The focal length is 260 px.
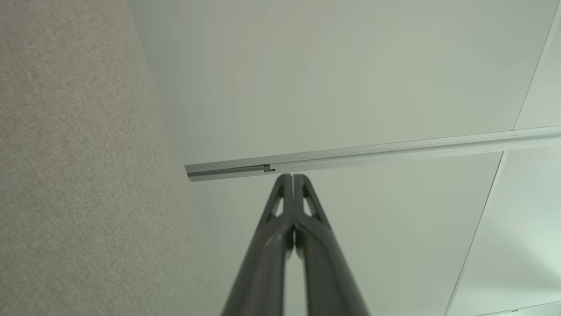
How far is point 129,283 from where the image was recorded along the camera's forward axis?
8.98 inches

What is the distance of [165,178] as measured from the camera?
330mm

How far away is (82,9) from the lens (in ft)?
0.711

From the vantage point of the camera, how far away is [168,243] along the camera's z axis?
0.311 meters

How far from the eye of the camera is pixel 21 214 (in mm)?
147

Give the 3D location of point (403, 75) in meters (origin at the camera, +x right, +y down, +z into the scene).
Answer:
(0.315, -0.211, 0.648)

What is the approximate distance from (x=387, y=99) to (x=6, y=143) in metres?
0.702

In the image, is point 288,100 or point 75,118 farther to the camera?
point 288,100

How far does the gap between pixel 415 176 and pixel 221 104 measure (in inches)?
24.23

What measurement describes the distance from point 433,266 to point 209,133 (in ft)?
3.230

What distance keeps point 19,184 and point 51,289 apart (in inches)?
2.59

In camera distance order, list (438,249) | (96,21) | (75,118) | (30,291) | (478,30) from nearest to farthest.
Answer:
(30,291)
(75,118)
(96,21)
(478,30)
(438,249)

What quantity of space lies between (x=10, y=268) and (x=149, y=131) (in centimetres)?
19.1

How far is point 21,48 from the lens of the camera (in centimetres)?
15.9

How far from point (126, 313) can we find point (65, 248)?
86mm

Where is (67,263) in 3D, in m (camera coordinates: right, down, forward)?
(-0.138, 0.069, 0.172)

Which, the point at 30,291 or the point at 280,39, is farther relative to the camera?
the point at 280,39

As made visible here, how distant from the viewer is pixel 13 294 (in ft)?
0.446

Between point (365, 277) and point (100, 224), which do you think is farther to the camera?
point (365, 277)

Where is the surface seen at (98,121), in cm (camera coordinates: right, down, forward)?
(-14.8, -2.9, 22.0)

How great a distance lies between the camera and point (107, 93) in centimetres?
23.7

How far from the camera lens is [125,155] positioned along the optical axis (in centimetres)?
25.0

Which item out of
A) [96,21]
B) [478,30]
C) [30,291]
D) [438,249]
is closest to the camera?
[30,291]
